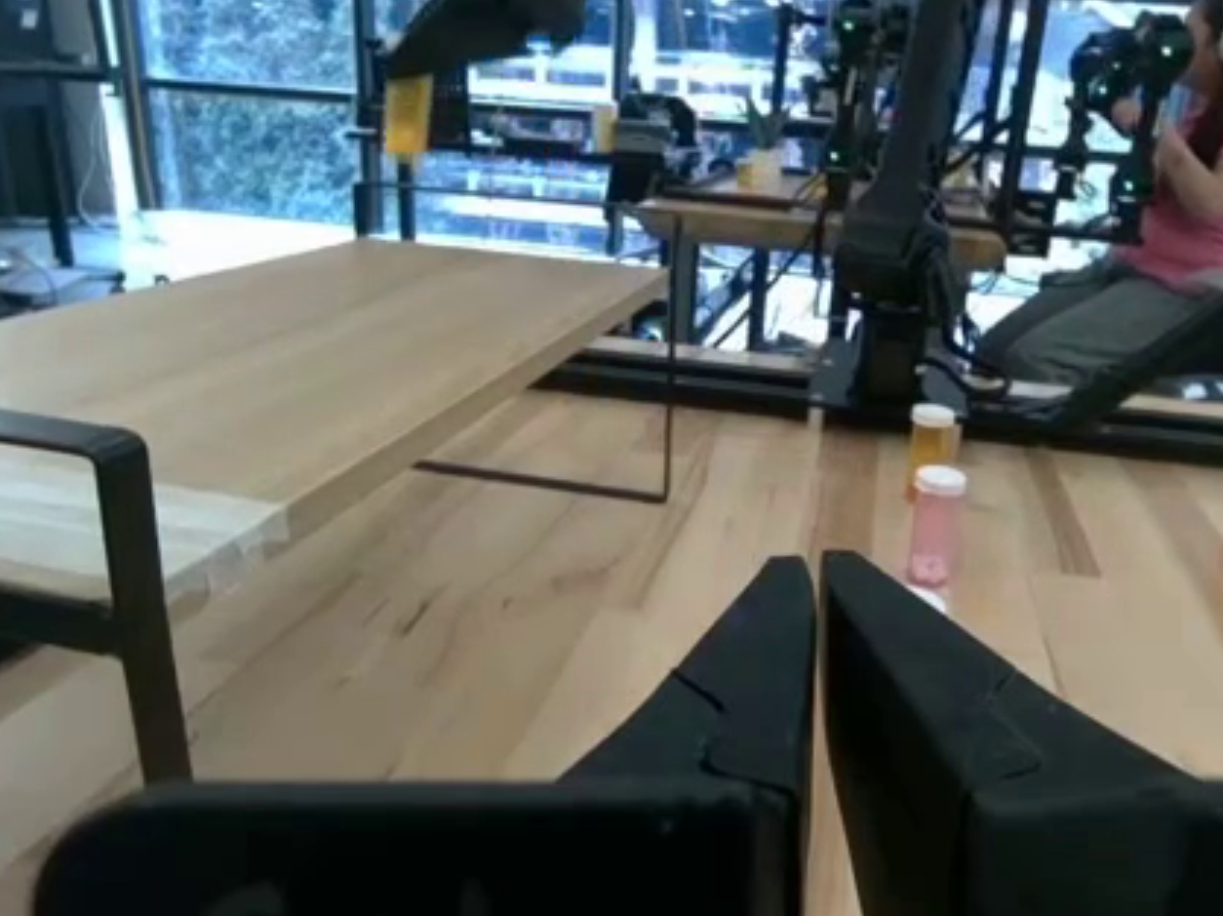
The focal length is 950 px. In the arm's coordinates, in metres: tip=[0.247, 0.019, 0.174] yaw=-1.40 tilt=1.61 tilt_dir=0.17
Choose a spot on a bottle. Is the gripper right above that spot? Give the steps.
Bottle: pixel (937, 519)
Going straight down, the gripper lands: below the image
Offset right in the image ≈ 0.117 m
Offset up in the image ≈ 0.375 m
Image right, in the arm's axes = (cos(yaw), sin(yaw)) = (cos(-1.40), sin(-1.40)) = (0.170, -0.985)
Image up, in the arm's axes = (-sin(yaw), cos(yaw)) = (0.985, 0.170)
Move = offset right × image right + offset up × image up = 0.117 × (0.170, -0.985) + 0.375 × (0.985, 0.170) = (0.389, -0.051) m
Goal = tip + move = (0.247, 0.019) + (0.389, -0.051) = (0.636, -0.032) m
Length of the move = √(0.389² + (-0.051)²) = 0.392 m
Lined up (within 0.02 m)? 0.392 ≥ 0.02, so no
